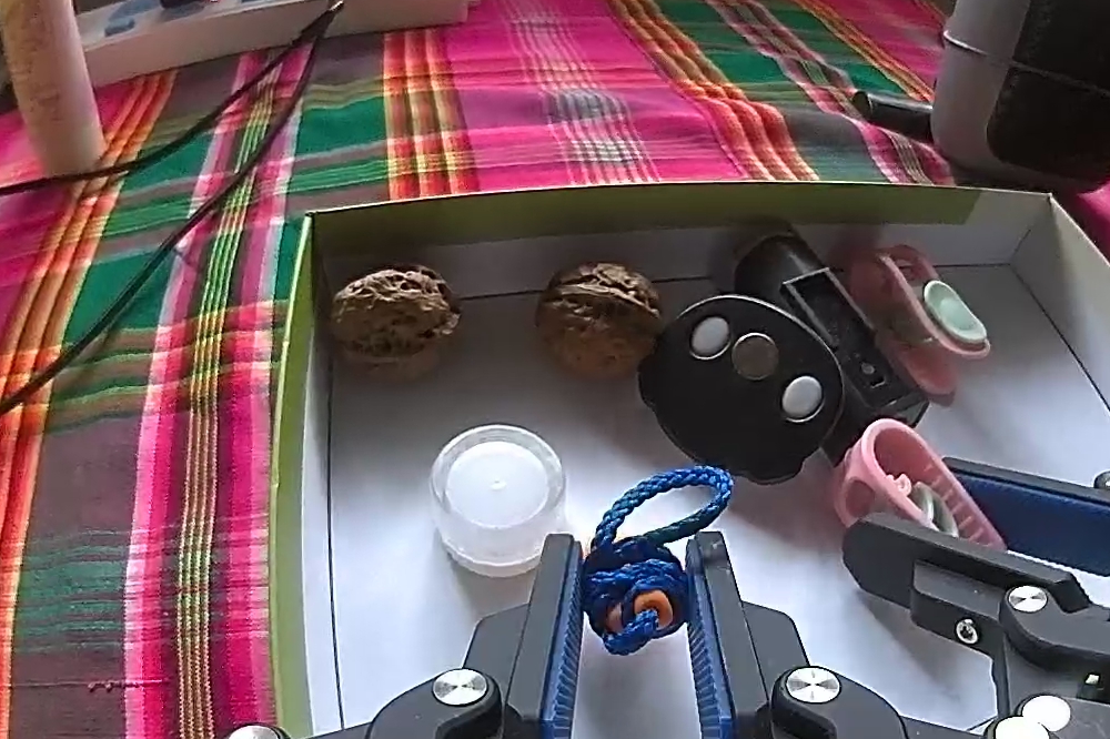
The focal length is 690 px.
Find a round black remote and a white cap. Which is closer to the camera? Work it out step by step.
Round black remote: pixel (740, 384), depth ≈ 15.5 cm
White cap: pixel (494, 479), depth ≈ 13.0 cm
Compare the depths: 13.0 < 15.5
Closer: white cap
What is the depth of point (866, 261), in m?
0.19
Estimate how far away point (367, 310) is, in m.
0.14
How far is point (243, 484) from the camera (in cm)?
14.0
